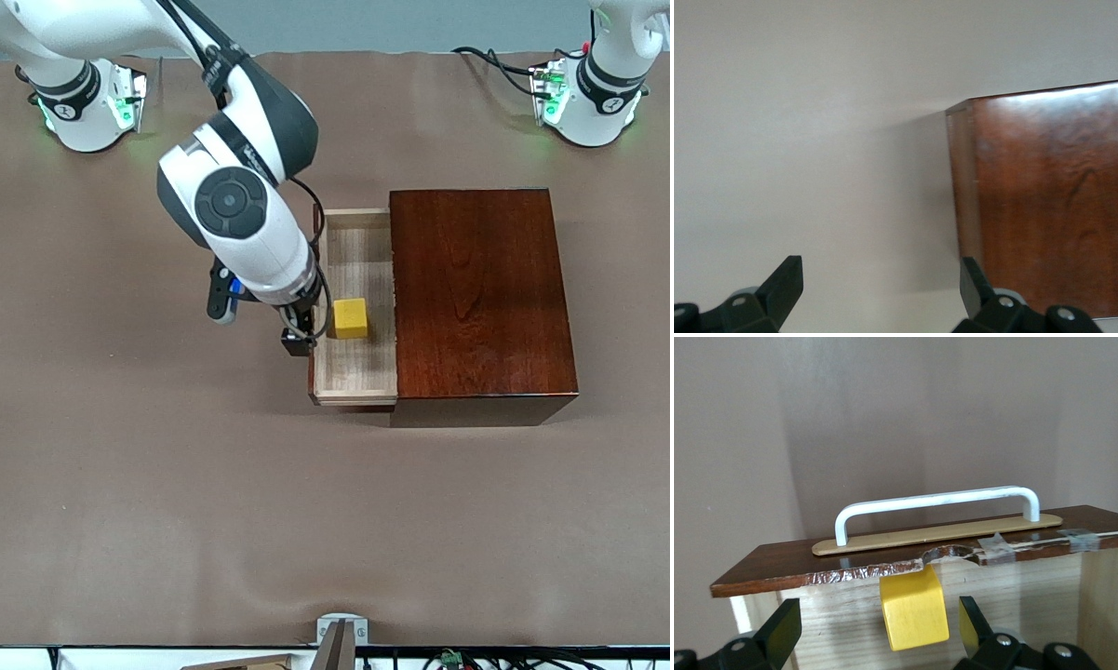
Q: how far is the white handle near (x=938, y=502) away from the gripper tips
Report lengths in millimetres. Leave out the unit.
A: 86
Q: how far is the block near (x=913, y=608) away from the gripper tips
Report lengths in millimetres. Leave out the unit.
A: 45
